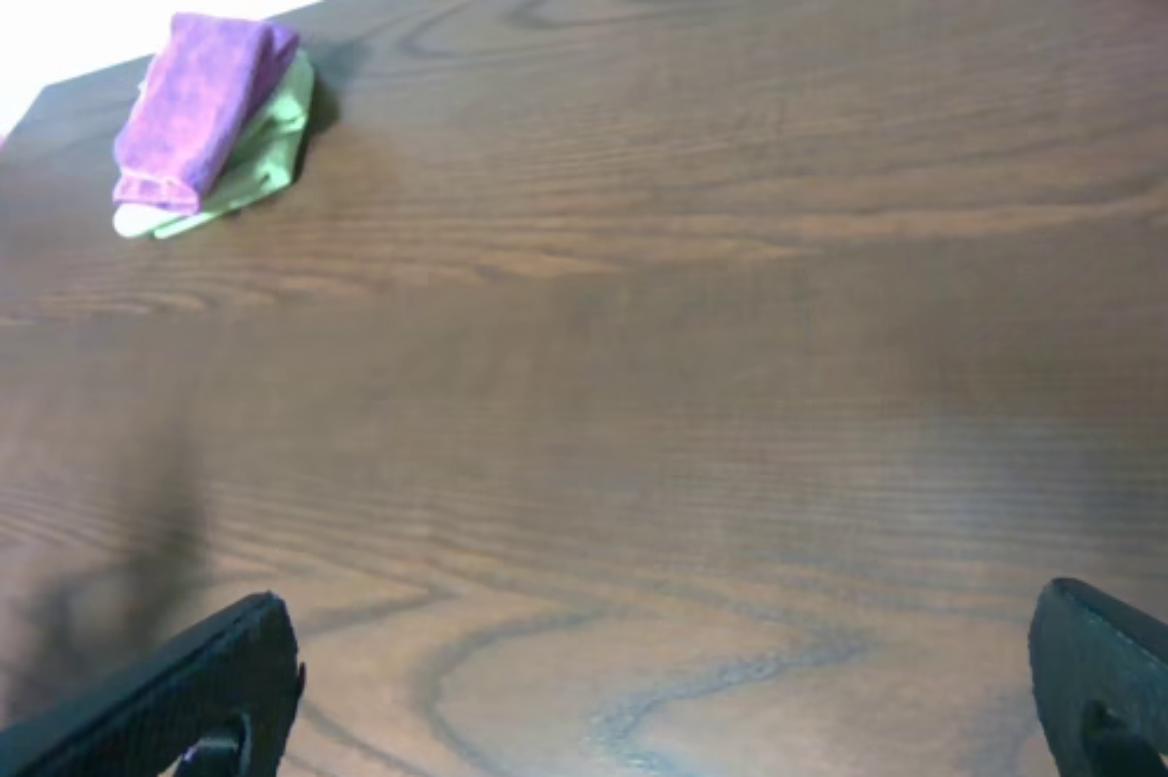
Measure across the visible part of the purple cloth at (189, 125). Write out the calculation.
True size ≈ 15.3 cm
Endpoints: (150, 205), (242, 21)
Apparent size = sqrt((242 - 150)^2 + (205 - 21)^2) = 206 px
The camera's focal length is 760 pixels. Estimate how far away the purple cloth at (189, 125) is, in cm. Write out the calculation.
Depth = focal length * true size / apparent size = 760 * 15.3 / 206 = 56.4 cm
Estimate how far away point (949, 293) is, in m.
0.336
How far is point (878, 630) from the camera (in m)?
0.285
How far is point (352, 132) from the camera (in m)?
0.587
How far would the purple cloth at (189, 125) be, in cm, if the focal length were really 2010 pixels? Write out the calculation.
Depth = focal length * true size / apparent size = 2010 * 15.3 / 206 = 149.3 cm
